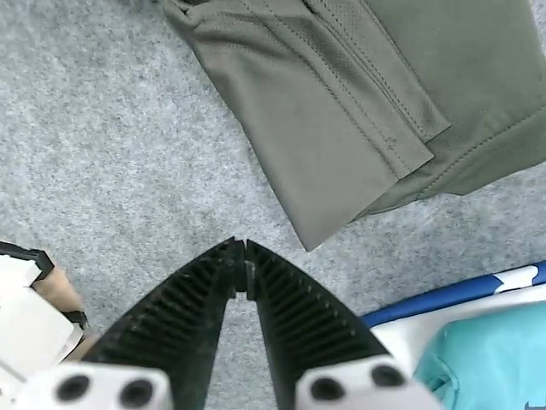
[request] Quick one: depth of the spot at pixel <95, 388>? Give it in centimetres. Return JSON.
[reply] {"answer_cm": 7.2}
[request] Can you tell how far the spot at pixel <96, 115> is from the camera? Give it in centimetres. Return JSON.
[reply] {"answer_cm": 19.9}
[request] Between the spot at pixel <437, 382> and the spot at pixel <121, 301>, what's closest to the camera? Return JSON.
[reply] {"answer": "spot at pixel <437, 382>"}
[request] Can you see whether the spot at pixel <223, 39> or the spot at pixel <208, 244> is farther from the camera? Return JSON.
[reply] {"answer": "spot at pixel <208, 244>"}
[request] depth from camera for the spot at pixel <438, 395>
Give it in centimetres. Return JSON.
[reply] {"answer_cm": 19.6}
